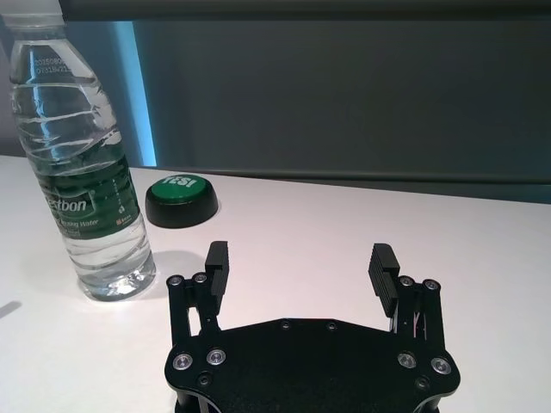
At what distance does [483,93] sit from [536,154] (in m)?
0.192

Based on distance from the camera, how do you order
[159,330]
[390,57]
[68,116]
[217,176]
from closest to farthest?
[68,116], [159,330], [217,176], [390,57]

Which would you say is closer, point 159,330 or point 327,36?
point 159,330

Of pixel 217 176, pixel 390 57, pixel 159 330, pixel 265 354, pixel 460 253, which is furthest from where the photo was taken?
pixel 390 57

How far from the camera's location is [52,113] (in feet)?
0.686

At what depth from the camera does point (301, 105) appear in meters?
0.757

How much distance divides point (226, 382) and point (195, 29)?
0.767 m

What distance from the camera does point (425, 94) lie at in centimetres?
69.9

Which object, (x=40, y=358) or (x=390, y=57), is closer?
(x=40, y=358)

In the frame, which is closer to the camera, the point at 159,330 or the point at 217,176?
the point at 159,330

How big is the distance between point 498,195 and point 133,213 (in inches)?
32.81

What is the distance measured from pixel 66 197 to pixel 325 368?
22.1 cm

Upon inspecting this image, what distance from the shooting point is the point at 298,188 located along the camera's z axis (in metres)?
0.474

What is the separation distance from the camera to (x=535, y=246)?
35.2cm

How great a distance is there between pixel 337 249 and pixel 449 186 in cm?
58.4

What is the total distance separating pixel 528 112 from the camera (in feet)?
2.274

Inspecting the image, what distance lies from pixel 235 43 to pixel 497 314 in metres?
0.676

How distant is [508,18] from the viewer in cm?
60.9

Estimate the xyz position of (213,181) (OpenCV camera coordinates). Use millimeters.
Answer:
(-94, -43, 501)

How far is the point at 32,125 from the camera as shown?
211 millimetres

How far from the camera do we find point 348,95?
730 mm

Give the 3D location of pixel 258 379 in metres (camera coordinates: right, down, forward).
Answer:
(-0.005, 0.049, 0.097)

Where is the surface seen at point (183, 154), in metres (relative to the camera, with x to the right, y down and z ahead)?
(-0.248, -0.148, 0.896)
